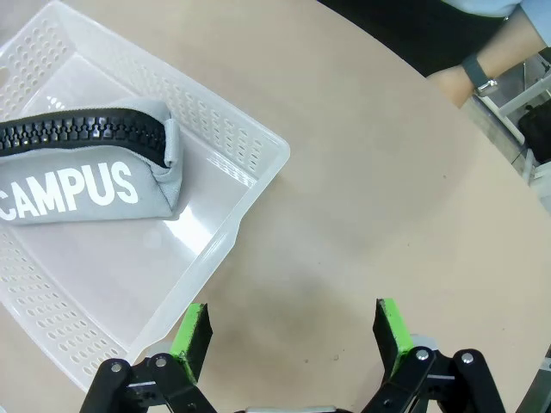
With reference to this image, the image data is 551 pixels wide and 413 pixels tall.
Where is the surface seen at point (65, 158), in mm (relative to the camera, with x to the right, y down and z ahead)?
(-156, -40, 192)

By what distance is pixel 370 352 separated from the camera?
0.249 metres

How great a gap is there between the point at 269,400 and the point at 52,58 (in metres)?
0.405

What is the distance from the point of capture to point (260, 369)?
0.778 feet

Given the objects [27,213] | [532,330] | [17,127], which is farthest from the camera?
[532,330]

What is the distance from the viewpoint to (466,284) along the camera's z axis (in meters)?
0.271

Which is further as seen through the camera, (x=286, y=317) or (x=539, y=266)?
(x=539, y=266)

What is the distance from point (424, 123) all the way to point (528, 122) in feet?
4.447

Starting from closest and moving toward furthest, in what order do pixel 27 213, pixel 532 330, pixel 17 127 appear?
pixel 17 127 < pixel 27 213 < pixel 532 330

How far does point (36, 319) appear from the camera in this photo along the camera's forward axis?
6.58 inches

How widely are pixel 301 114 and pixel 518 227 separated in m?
0.291

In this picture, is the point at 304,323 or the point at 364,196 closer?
the point at 304,323

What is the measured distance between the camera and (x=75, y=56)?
0.871ft

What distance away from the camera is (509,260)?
0.930 ft

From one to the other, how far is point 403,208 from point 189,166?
199 millimetres

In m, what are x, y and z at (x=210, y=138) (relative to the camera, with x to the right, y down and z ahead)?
(-0.053, -0.061, 0.248)

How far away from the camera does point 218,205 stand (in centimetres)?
25.7

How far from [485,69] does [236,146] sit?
1.256ft

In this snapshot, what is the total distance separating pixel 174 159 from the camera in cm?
19.8

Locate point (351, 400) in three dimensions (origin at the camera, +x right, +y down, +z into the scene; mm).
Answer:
(69, 171, 239)

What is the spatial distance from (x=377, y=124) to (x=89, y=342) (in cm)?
32.6

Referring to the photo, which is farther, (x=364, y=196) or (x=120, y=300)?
(x=364, y=196)

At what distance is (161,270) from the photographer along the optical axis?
0.243 metres
